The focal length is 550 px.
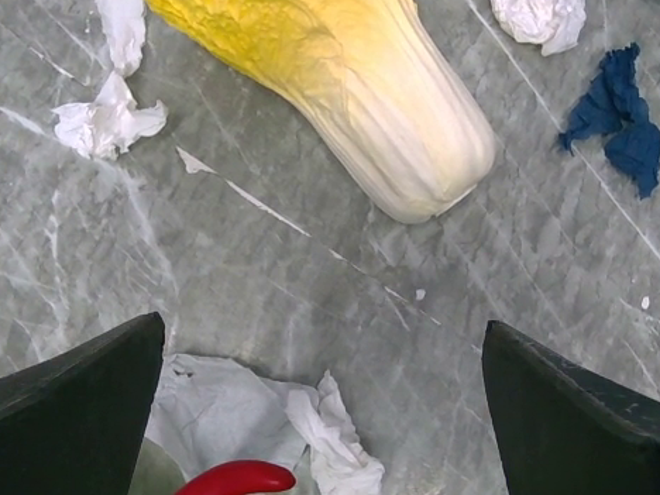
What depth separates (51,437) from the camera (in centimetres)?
9.3

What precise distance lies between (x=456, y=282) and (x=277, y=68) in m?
0.162

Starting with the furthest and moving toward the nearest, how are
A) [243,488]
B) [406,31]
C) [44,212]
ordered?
1. [44,212]
2. [406,31]
3. [243,488]

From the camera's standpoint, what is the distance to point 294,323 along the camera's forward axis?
0.330 metres

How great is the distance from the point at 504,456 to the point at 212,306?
0.232 m

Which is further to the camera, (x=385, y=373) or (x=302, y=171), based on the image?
(x=302, y=171)

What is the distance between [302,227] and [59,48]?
0.194 metres

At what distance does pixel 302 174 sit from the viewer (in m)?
0.347

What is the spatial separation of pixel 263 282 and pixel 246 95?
0.121 metres

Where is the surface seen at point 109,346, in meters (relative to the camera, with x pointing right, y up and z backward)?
(-0.046, -0.021, -0.115)

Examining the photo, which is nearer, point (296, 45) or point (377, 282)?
point (296, 45)

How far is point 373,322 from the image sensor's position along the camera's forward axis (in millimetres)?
332

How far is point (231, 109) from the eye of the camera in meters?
0.353

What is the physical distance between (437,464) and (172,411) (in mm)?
157

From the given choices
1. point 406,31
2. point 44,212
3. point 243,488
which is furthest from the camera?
point 44,212

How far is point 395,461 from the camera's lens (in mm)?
317

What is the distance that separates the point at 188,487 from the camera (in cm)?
20.6

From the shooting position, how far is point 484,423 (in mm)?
322

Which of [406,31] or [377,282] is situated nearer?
[406,31]

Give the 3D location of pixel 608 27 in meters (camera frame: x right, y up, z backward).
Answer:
(0.189, 0.149, -0.371)

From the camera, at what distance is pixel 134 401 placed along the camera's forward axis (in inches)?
5.00

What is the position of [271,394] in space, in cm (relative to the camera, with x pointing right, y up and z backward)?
(-3.3, -8.4, -31.4)

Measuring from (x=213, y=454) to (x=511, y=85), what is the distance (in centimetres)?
29.5
